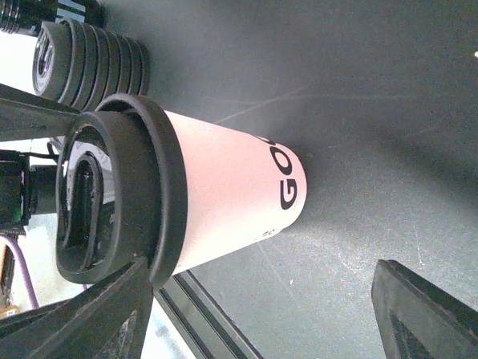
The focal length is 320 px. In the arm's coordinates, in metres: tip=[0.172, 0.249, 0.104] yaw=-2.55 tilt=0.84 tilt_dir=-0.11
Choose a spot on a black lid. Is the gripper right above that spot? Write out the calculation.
Black lid: at (107, 170)
Going straight down, the gripper lands at: (379, 235)
Offset right in the image ≈ -0.055 m
Offset up in the image ≈ 0.033 m
Image right, in the arm's axes = (cos(yaw), sin(yaw)) = (cos(-2.55), sin(-2.55)) = (-0.830, -0.558)
Image up, in the arm's axes = (-sin(yaw), cos(yaw)) = (0.558, -0.830)
Move = offset right · image right + offset up · image up = -0.055 · (-0.830, -0.558) + 0.033 · (0.558, -0.830) = (0.064, 0.003) m
Goal = tip + move = (0.172, 0.249) + (0.064, 0.003) = (0.236, 0.252) m
Distance to move = √(0.064² + 0.003²) = 0.064 m
Lined up (within 0.02 m)? 0.064 ≥ 0.02, so no
